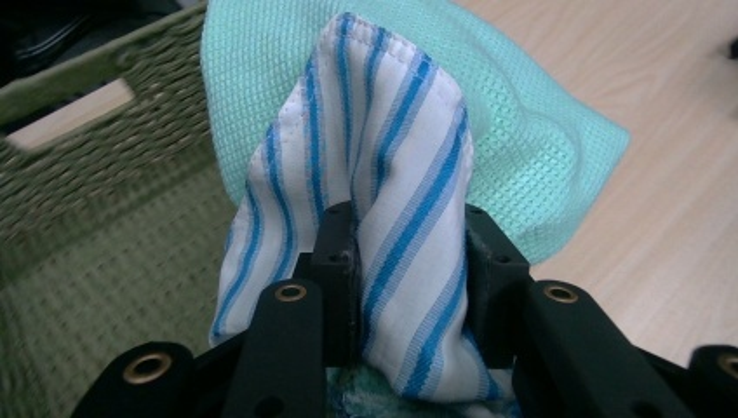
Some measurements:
The surface at (282, 216) and the surface at (637, 188) sit about 0.342 m from each other.
The surface at (79, 39) and the mint-green waffle-weave cloth at (523, 148) sit about 1.853 m from each other.
The surface at (249, 74) and the surface at (684, 145) sit about 0.406 m from each other.
The surface at (697, 314) and the surface at (437, 216) sit about 0.321 m from each other.
Of the surface at (697, 314) and the surface at (437, 216), the one sitting further away is the surface at (697, 314).
Along the camera's viewing axis, the mint-green waffle-weave cloth at (523, 148) is 0.107 m out.
